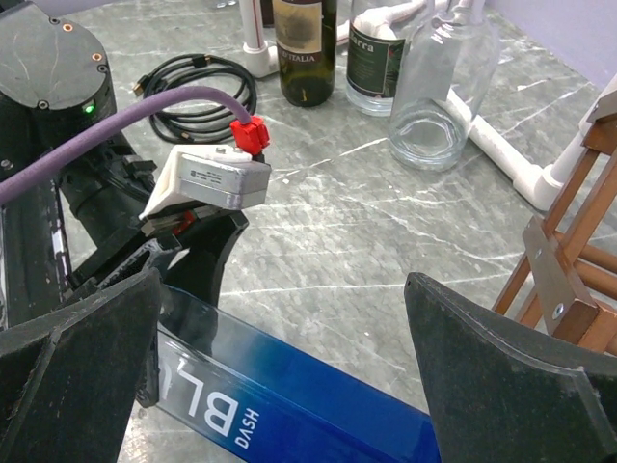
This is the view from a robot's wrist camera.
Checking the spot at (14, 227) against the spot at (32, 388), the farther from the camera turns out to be the spot at (14, 227).
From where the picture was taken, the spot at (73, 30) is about 8.6 inches away.
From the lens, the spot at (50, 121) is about 8.4 inches away.
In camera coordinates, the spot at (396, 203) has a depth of 18.8 inches.
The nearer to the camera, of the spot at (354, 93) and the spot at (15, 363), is the spot at (15, 363).
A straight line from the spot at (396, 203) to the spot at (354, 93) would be 6.5 inches long.
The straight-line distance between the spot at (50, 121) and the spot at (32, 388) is 7.1 inches.
